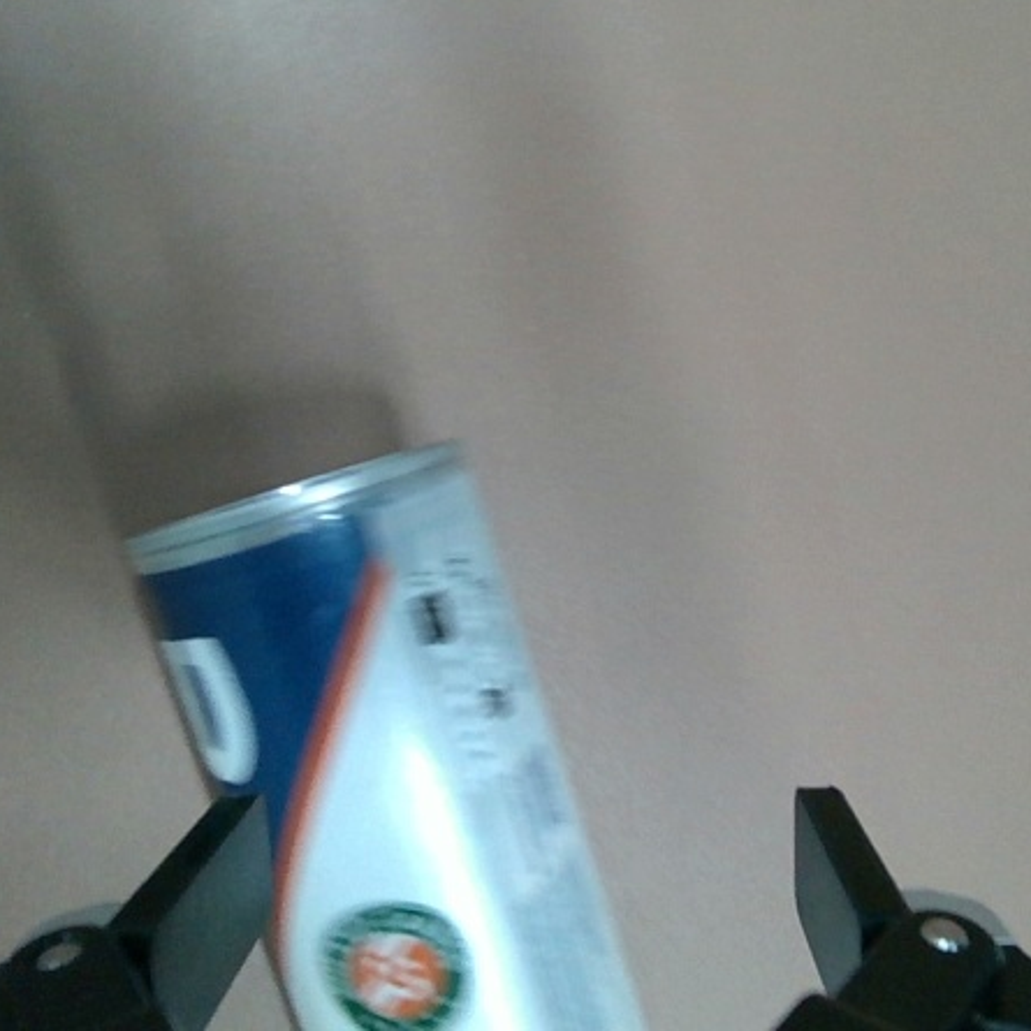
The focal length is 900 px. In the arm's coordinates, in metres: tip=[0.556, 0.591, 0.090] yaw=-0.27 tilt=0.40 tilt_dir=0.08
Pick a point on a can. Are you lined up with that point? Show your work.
Can: at (351, 673)
Where the gripper would land: (490, 761)
Gap right in the image: about -0.029 m
Gap up in the image: about 0.022 m
Image right, in the arm's axes = (cos(yaw), sin(yaw)) = (cos(-0.27), sin(-0.27)) = (0.964, -0.267)
Image up, in the arm's axes = (-sin(yaw), cos(yaw)) = (0.267, 0.964)
Move = gap right * image right + gap up * image up = -0.029 * (0.964, -0.267) + 0.022 * (0.267, 0.964) = (-0.022, 0.029) m
New position = tip + move = (0.556, 0.591) + (-0.022, 0.029) = (0.534, 0.620) m
Distance to move = sqrt((-0.022)^2 + 0.029^2) = 0.036 m
Lined up (within 0.02 m)? 0.036 >= 0.02, so no
